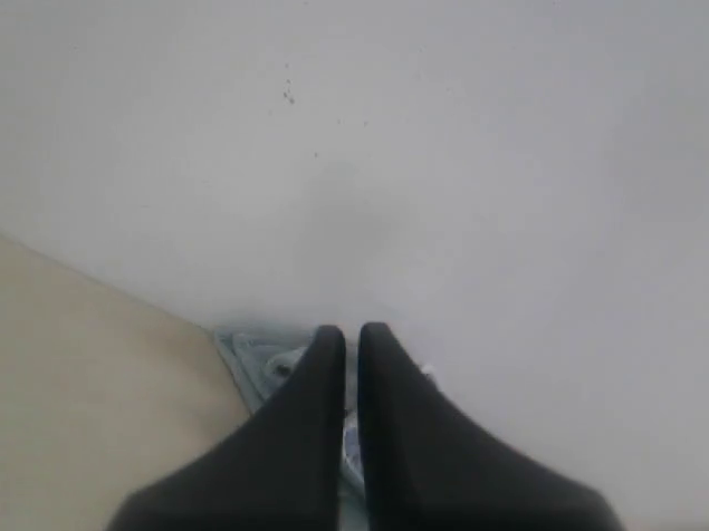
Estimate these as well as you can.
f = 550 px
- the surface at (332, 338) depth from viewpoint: 4.4 in.
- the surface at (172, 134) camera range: 24.6 in.
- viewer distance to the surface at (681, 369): 35.7 in.
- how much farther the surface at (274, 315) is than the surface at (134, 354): 5.5 in.
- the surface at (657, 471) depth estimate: 40.3 in.
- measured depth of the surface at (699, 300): 33.2 in.
